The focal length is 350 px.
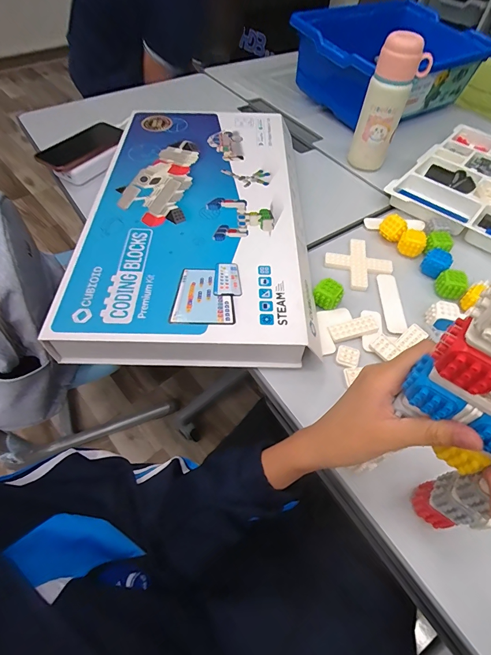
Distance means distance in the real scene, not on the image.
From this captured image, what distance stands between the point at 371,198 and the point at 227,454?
747 millimetres

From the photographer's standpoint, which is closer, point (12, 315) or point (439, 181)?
point (12, 315)

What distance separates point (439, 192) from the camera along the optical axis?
63.1cm

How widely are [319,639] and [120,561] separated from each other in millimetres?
248

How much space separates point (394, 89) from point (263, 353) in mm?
533

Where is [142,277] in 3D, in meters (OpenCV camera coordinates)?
(-0.129, -0.062, 0.431)

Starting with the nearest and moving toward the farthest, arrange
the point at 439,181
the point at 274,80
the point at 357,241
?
the point at 357,241 < the point at 439,181 < the point at 274,80

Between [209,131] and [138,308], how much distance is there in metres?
0.427

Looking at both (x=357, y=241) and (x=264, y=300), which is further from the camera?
(x=357, y=241)

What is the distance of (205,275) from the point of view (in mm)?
441

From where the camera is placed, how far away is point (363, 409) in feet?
0.839

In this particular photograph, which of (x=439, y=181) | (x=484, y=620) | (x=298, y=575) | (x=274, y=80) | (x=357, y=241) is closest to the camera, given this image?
(x=484, y=620)

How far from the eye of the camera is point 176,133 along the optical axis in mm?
648

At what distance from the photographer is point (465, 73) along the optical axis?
0.820 metres

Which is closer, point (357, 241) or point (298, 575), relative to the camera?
point (298, 575)

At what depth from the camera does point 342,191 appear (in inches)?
32.49

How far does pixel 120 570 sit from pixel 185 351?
0.209 m

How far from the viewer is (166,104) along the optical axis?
936 millimetres

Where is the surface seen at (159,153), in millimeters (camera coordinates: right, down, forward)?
(-152, -308, 611)

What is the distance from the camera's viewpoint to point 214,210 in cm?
51.9

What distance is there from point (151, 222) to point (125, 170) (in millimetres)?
139

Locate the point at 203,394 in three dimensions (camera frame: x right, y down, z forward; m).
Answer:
(-0.114, 0.179, 0.926)

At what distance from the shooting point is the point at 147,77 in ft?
3.359
